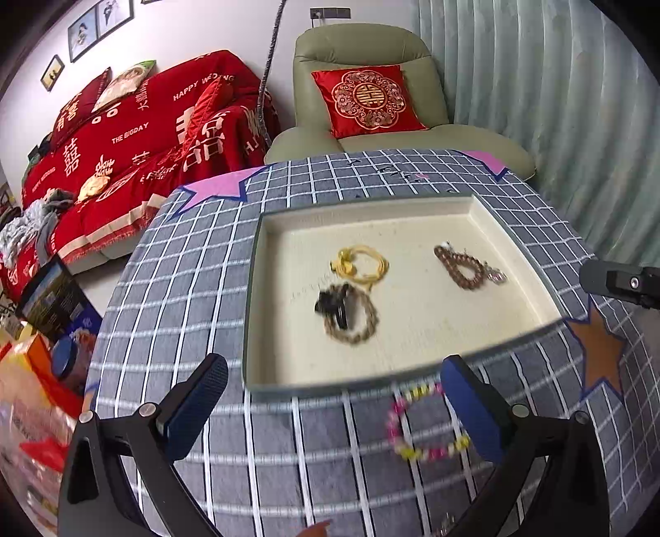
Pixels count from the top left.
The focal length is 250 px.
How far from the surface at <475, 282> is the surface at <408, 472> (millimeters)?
Straight line: 192 mm.
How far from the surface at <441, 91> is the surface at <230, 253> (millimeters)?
Straight line: 1382 mm.
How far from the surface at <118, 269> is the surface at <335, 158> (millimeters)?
Straight line: 1384 mm.
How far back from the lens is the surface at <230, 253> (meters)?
Roughly 0.304 m.
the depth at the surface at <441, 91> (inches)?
Maybe 38.7 in.
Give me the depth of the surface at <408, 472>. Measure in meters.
It's roughly 0.139 m from the lens.
